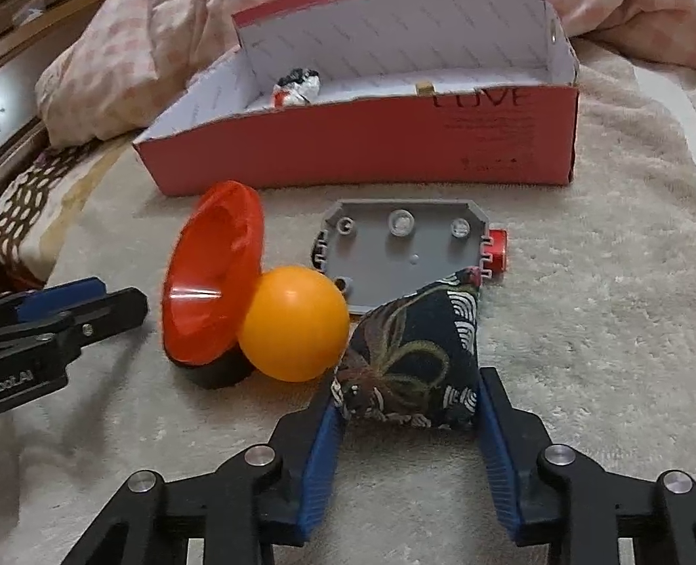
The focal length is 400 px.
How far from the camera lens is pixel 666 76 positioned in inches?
8.91

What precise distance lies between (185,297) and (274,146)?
3.94 inches

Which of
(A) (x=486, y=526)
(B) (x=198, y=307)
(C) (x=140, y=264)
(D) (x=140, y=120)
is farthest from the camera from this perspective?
(D) (x=140, y=120)

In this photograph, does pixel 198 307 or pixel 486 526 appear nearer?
pixel 486 526

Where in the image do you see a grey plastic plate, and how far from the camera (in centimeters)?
(406,255), 15.2 centimeters

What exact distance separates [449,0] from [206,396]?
0.309m

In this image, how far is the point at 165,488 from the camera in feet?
0.236

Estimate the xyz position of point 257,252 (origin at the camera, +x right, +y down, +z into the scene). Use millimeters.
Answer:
(-29, -9, 125)

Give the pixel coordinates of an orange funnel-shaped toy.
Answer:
(216, 275)

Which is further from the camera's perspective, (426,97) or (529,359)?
(426,97)

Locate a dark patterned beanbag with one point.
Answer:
(412, 354)

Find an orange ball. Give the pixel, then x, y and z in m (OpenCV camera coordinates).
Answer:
(294,324), at (-0.016, 0.013, 0.122)

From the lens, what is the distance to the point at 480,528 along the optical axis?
0.317 feet

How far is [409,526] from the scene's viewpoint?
104 millimetres

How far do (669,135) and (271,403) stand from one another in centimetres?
24.1

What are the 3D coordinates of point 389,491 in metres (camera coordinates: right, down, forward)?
(0.011, 0.065, 0.112)

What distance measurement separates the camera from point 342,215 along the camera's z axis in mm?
163

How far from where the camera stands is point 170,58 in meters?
0.419

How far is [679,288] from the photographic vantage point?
11.6 cm

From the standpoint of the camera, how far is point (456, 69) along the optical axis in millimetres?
289

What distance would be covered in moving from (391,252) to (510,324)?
52mm
